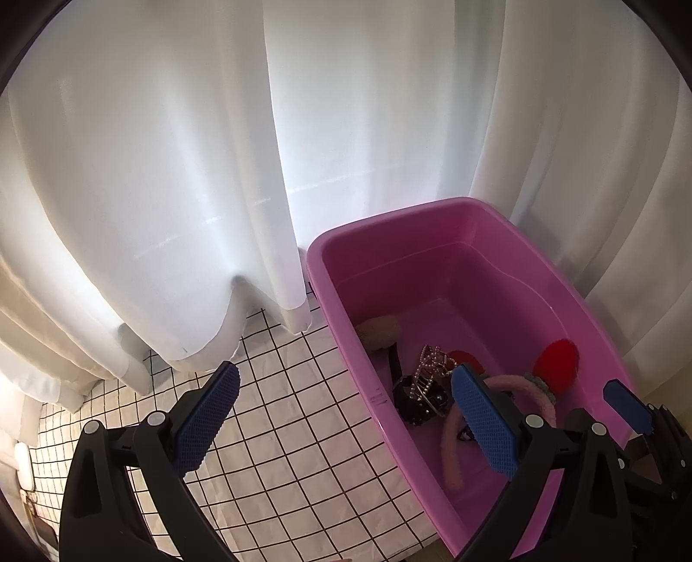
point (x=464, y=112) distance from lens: 27.1 centimeters
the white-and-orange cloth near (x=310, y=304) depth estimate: Can't see any white-and-orange cloth
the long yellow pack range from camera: Long yellow pack not visible
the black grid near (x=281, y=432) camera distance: 31.8 centimeters
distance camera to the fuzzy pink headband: 28.2 centimeters
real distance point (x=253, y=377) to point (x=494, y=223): 39.9 centimeters
